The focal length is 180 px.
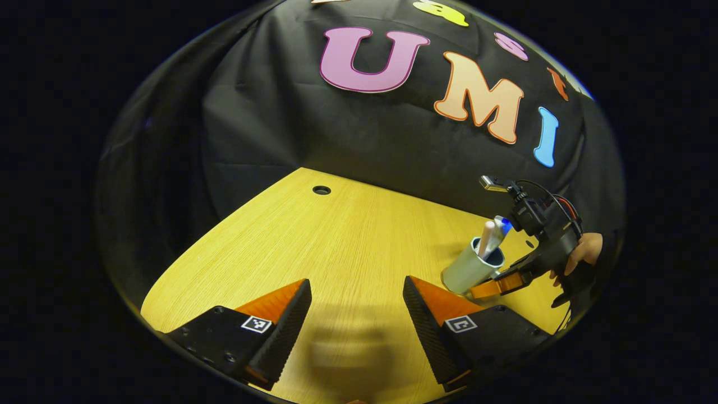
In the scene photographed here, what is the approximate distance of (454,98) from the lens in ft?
1.270

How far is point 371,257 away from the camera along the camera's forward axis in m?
0.326

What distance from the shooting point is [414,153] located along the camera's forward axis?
0.521 meters

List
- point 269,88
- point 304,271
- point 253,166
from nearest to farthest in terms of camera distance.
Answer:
point 304,271
point 269,88
point 253,166

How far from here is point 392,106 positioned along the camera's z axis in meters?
0.434

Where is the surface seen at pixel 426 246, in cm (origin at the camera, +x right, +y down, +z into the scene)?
(15.8, 10.9, 39.3)

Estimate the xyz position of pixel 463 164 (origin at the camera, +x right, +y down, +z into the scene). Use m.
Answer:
(0.352, -0.155, 0.518)

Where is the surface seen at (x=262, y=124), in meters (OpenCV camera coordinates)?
(-0.299, -0.286, 0.447)

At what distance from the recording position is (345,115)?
0.462 m

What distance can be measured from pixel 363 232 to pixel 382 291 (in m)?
0.162

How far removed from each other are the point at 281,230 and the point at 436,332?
0.326 meters

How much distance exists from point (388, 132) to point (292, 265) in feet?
1.520

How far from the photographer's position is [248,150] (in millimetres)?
477

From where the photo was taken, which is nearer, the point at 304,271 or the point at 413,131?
the point at 304,271

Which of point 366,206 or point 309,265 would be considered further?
point 366,206

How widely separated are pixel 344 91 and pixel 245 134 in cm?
33.8

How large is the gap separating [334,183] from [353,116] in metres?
0.246

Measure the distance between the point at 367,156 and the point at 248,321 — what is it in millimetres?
546

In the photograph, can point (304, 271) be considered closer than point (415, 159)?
Yes

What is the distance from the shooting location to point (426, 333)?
75 mm

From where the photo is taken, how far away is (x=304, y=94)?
419 mm

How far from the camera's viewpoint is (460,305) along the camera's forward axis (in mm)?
87

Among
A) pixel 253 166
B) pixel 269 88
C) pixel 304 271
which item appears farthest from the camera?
pixel 253 166
